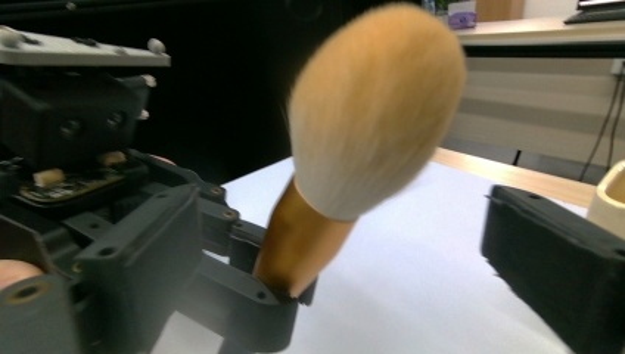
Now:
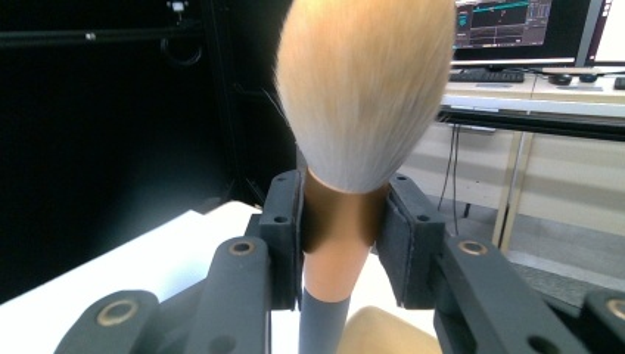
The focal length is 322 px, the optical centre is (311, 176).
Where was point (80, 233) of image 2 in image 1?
[217, 173]
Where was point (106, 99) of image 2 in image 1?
[242, 52]
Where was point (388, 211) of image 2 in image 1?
on the gripper
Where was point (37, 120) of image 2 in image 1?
[191, 69]
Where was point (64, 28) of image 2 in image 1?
out of view
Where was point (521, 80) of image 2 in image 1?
out of view
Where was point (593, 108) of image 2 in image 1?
out of view
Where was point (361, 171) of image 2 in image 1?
moved
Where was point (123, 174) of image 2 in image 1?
[251, 124]
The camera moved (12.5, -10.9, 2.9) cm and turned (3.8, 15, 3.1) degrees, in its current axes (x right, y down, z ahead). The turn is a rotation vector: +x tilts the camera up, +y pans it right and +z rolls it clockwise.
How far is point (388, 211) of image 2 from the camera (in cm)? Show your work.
Same point in image 1: it moves with the camera, so can't triangulate
Depth ≈ 8.9 cm
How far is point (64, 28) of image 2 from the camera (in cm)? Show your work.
Same point in image 1: out of view, so can't triangulate
Depth ≈ 105.4 cm
